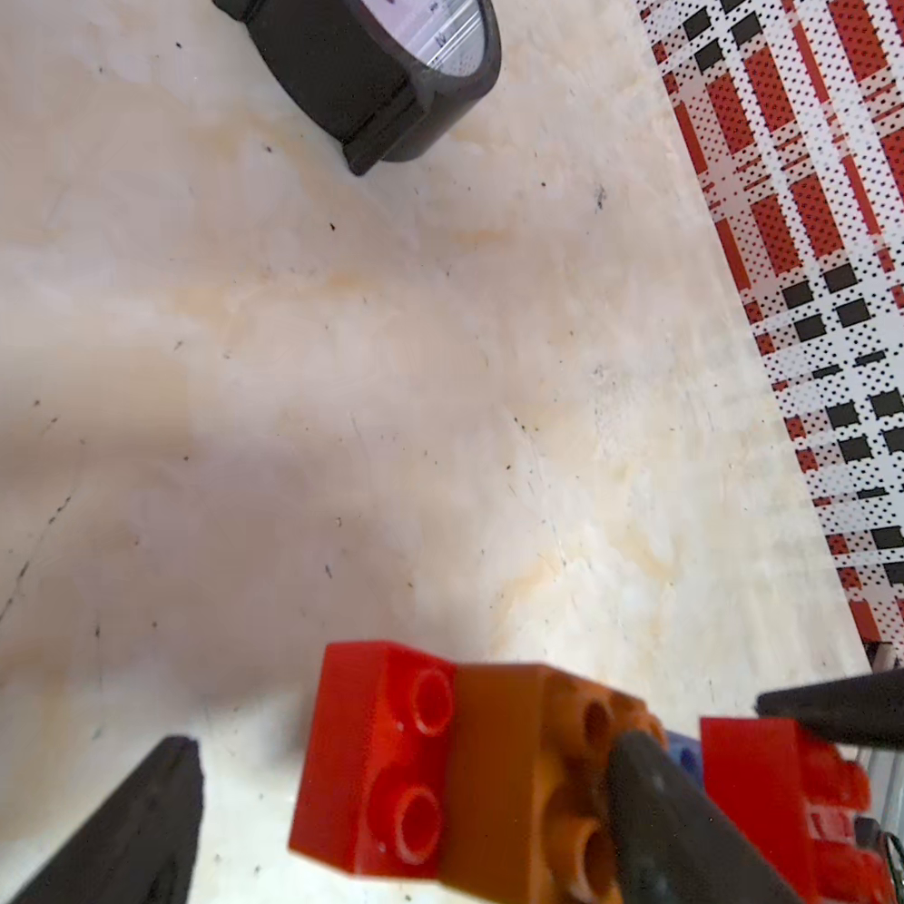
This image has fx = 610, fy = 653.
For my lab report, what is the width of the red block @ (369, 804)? 2.3cm
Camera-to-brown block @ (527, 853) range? 8.8cm
